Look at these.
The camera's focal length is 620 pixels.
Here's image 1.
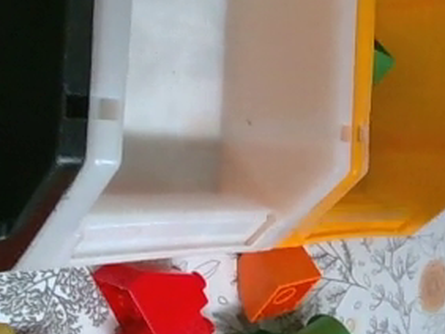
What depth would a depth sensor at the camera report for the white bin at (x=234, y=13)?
30.9 centimetres
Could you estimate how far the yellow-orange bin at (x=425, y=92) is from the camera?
35.7 centimetres
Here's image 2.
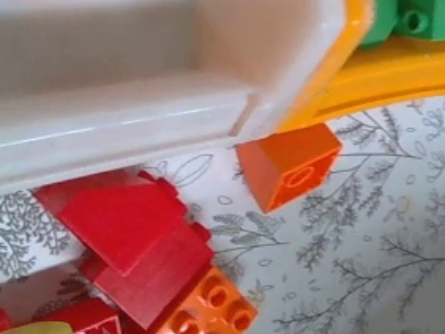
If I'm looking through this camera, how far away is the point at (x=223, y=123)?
20.9 centimetres
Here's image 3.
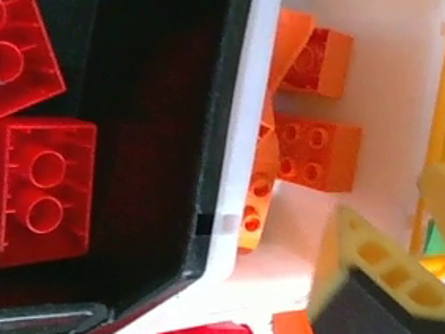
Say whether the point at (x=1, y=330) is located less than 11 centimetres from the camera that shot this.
no
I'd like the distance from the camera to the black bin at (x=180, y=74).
19.9 centimetres
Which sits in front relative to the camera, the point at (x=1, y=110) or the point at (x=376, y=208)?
the point at (x=1, y=110)
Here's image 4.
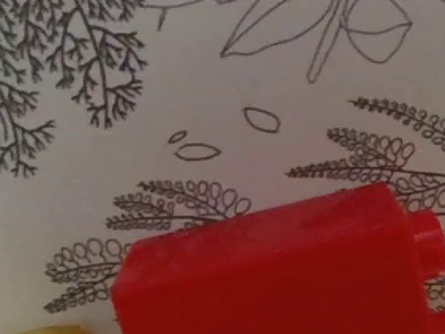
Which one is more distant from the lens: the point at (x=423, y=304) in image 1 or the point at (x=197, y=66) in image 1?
the point at (x=423, y=304) in image 1
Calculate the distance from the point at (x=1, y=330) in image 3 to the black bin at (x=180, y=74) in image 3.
9.6 centimetres
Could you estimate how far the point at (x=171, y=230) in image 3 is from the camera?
19.8 centimetres
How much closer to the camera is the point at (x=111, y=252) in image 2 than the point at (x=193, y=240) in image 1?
6.0 centimetres
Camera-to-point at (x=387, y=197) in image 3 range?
27.7 centimetres
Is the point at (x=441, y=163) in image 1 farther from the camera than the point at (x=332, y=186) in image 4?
yes
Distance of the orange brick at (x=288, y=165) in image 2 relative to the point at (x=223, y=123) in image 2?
3.9 centimetres
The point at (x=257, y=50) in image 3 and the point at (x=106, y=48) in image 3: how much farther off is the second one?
3.7 centimetres
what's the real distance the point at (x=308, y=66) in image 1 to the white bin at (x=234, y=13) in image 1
6.1 centimetres
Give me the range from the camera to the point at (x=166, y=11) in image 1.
29.0 centimetres
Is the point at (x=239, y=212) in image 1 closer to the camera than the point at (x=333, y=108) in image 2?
no
